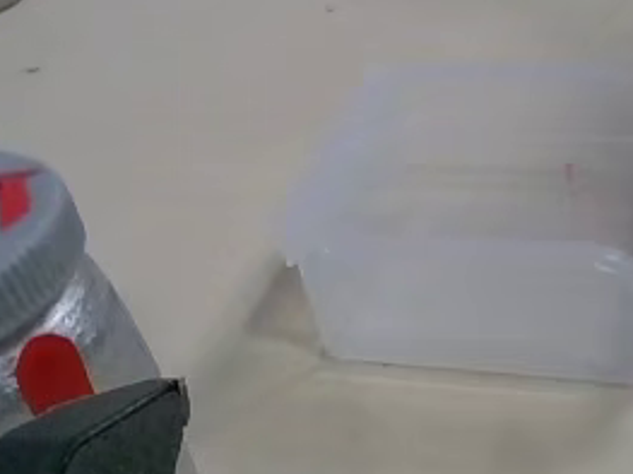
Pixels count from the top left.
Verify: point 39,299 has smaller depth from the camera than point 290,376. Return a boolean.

True

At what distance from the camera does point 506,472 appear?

221 mm.

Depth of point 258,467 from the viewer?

238 mm.

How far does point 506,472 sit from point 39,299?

125 mm.

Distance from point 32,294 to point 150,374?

29 mm.

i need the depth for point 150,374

164 mm.

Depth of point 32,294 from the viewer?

142 mm.

